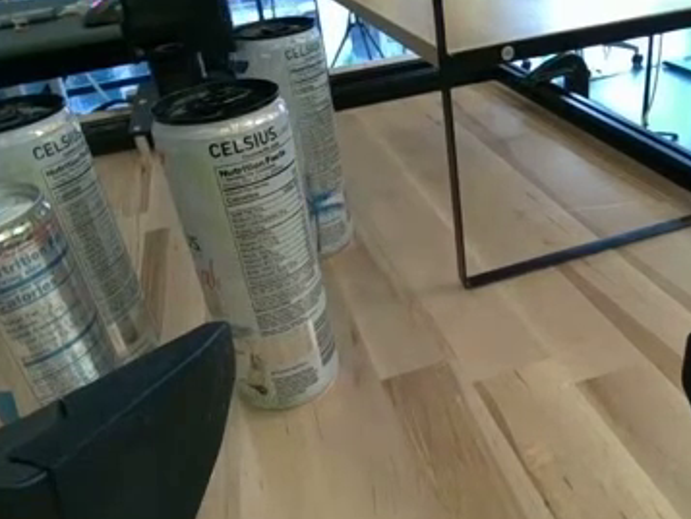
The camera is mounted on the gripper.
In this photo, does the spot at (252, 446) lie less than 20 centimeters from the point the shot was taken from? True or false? False.
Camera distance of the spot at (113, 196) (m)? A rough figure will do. Approx. 0.61 meters.
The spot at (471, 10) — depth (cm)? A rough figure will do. Approx. 40 centimeters.
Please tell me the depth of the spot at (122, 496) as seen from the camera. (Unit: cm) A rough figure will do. Approx. 7 centimeters.
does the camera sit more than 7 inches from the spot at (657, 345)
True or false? True.
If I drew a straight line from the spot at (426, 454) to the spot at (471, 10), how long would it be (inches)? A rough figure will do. Approx. 11 inches.
